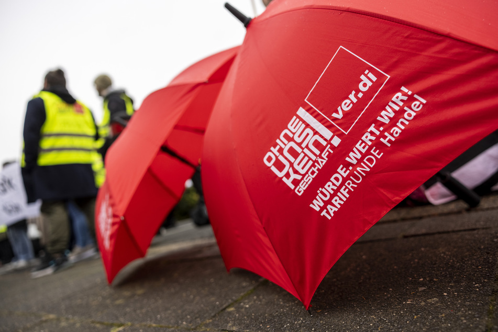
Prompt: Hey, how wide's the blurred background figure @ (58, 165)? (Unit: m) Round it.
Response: 0.58 m

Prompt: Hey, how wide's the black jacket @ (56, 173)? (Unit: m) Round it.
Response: 0.64 m

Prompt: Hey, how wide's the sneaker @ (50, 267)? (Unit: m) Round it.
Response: 0.12 m

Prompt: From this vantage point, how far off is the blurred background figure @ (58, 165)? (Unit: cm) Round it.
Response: 424 cm

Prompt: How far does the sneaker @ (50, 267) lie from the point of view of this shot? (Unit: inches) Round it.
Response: 175 in

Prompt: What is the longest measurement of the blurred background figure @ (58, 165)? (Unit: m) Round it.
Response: 1.63 m

